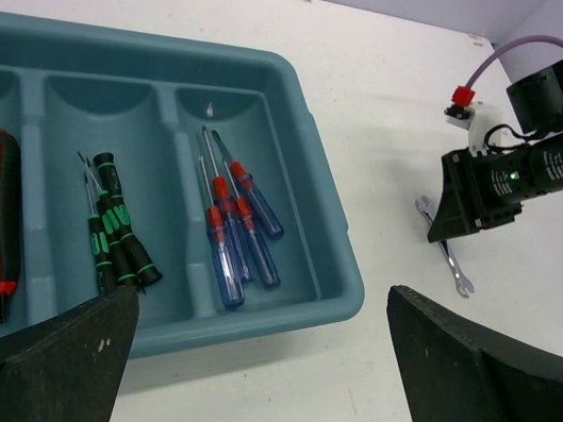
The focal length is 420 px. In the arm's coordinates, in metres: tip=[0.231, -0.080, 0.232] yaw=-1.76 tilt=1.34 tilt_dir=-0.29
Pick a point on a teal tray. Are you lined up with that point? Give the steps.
Teal tray: pixel (69, 87)
Spot straight below the gripper: (160, 379)
Error right in the image: about -0.119 m
Error up in the image: about 0.257 m
Image right, in the arm's axes = (cos(yaw), sin(yaw)) = (cos(-1.76), sin(-1.76)) = (-0.188, -0.982)
Image up, in the arm's axes = (-sin(yaw), cos(yaw)) = (0.982, -0.188)
Move = error right * image right + error up * image up = -0.119 * (-0.188, -0.982) + 0.257 * (0.982, -0.188) = (0.275, 0.069) m
New position = tip + move = (0.231, -0.080) + (0.275, 0.069) = (0.506, -0.011) m
Length of the move = sqrt(0.275^2 + 0.069^2) = 0.284 m
Lined up (within 0.02 m)? 0.284 >= 0.02, so no
